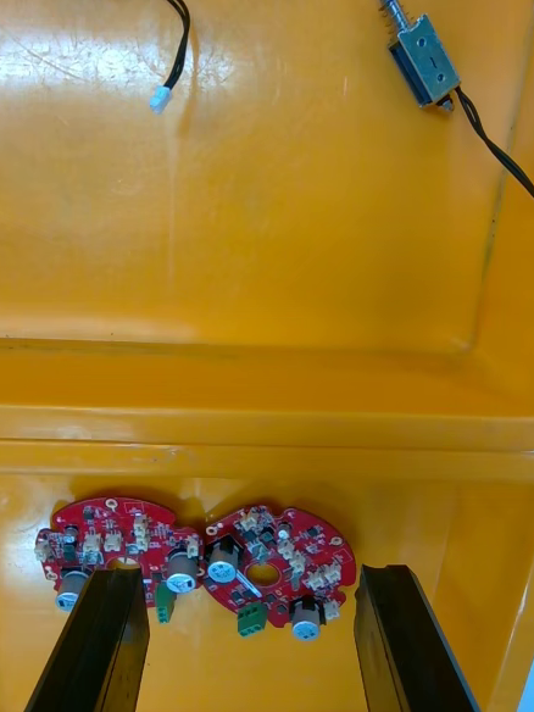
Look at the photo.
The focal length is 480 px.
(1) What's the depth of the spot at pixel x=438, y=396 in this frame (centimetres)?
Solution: Its depth is about 20.1 centimetres.
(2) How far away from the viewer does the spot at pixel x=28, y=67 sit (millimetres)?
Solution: I'd say 195 millimetres.
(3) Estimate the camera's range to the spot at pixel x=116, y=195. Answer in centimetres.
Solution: About 21.4 centimetres from the camera.
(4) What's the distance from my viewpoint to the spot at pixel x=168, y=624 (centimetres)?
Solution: It's about 29.5 centimetres away.
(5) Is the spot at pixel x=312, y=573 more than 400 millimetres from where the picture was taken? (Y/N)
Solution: N
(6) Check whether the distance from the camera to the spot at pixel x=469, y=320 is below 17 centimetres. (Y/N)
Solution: N
